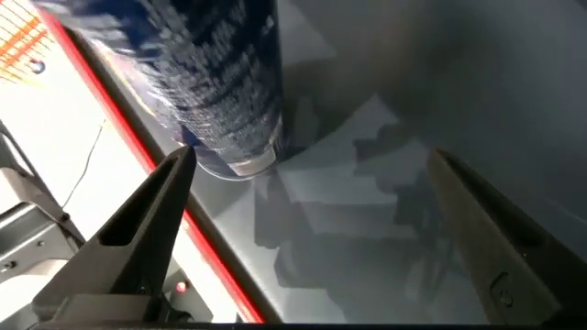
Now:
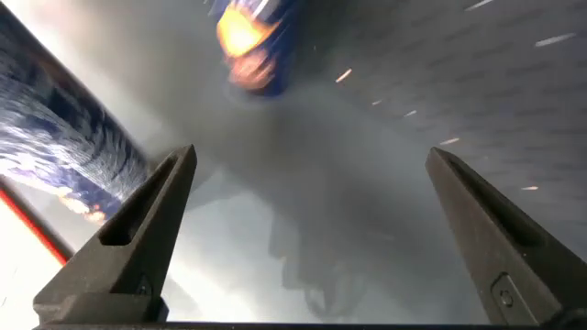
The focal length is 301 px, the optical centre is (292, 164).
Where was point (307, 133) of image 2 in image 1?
[479, 44]
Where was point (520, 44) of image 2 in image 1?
out of view
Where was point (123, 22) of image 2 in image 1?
out of view
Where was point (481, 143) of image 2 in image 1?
out of view
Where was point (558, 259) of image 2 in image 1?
on the gripper
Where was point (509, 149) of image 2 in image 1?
out of view
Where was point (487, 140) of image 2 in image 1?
out of view
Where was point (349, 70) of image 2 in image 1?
out of view
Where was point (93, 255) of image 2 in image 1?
on the gripper
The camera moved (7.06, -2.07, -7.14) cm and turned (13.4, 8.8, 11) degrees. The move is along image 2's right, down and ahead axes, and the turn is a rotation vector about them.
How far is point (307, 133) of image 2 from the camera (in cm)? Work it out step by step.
Match in image 1: (479, 44)
Lens distortion: small
Corrected for the turn = (479, 44) rotated by (-13.4, -8.8, -11) degrees = (394, 101)
Shift in x = 394 - 307 = 87 px
Pixels from centre = 394 - 292 = 102 px
Depth = (focal length × move right - pixels from centre × move ahead) / shift = (301 × 7.06 - 102 × (-7.14)) / 87 = (2125.06 - (-728.28)) / 87 = 2853.34 / 87 = 32.8 cm
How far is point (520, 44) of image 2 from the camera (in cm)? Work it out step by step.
Match in image 1: out of view, so can't triangulate
Depth by eye ≈ 20.2 cm
